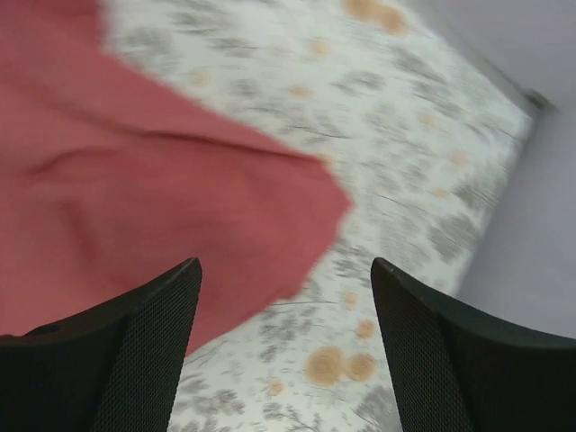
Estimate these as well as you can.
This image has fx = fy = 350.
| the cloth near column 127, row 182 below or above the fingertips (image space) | above |
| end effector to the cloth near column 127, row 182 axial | 4.7 inches |
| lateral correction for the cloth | left |
